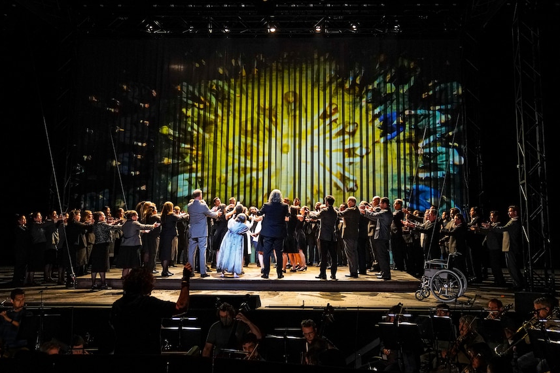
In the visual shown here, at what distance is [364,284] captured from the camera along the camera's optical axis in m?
7.84

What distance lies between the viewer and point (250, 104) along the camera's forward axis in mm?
13267

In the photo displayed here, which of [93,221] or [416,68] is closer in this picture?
[93,221]

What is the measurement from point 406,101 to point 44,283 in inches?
395

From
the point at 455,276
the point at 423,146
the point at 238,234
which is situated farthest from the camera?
the point at 423,146

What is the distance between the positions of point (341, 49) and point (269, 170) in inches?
162

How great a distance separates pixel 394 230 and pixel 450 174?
3.95m

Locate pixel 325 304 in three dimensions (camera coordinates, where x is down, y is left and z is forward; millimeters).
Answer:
(1681, -649, 6511)

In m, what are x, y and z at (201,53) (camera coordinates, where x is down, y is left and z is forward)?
(-3.93, 2.32, 13.42)

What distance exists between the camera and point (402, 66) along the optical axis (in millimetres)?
13026

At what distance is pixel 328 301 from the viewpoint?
6811mm

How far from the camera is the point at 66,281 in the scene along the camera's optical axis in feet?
28.2

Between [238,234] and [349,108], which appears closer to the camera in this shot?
[238,234]

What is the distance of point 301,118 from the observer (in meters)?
13.2

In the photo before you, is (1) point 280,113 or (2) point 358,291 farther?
(1) point 280,113

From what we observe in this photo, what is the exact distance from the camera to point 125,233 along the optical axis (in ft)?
25.8

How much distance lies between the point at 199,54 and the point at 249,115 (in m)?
2.37

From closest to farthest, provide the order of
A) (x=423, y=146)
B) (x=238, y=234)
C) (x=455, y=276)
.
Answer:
(x=455, y=276), (x=238, y=234), (x=423, y=146)

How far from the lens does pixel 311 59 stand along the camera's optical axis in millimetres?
13350

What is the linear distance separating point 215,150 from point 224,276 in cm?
558

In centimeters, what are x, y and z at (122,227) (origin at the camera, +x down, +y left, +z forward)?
(70, 273, 792)

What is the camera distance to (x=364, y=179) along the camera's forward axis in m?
12.7

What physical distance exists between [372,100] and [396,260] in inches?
197
